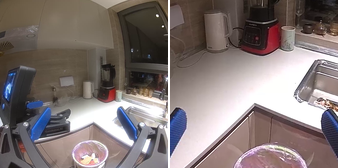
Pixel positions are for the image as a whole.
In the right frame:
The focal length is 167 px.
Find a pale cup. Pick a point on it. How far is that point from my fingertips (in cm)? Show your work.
Where the fingertips would meet: pixel (253, 109), depth ≈ 13.1 cm
Pale cup: pixel (287, 38), depth ≈ 96.0 cm
Ahead = object depth - fingertip depth = 96.0 - 13.1 = 82.9 cm
Right of the fingertips ≈ 20.3 cm
Down from the fingertips ≈ -19.8 cm
Distance = sqrt(ahead^2 + right^2 + down^2) = sqrt(82.9^2 + 20.3^2 + (-19.8)^2) = 87.6 cm
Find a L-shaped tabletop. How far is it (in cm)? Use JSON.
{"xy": [229, 79], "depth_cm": 75.4}
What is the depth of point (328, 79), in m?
0.89
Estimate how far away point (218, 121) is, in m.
0.53
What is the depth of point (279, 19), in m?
1.04
